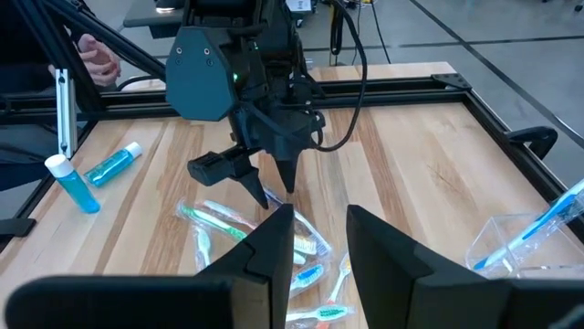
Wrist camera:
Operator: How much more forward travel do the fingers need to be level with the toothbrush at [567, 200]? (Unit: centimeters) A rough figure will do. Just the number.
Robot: 15
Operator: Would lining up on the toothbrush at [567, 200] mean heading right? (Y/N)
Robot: Y
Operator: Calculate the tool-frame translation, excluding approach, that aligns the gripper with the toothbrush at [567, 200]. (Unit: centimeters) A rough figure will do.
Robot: right by 25, down by 7
